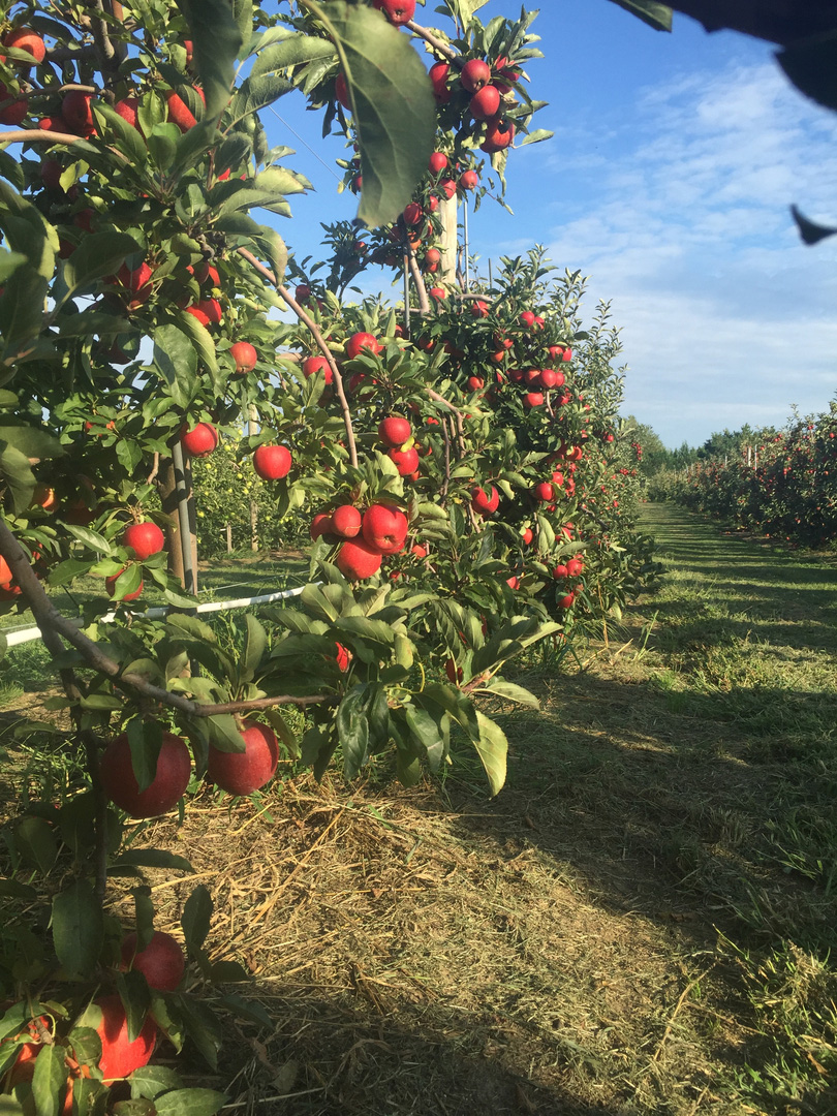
- larger camera distance the thin branch at (320, 346) or the spot at pixel (145, 793): the thin branch at (320, 346)
- the green leaf at (353, 731) camera range: 728 mm
- distance camera to the red apple at (158, 784): 795 mm
- farther from viewpoint the spot at pixel (300, 427) vs the spot at pixel (222, 678): the spot at pixel (300, 427)
- the spot at pixel (354, 525) depth: 1384 mm
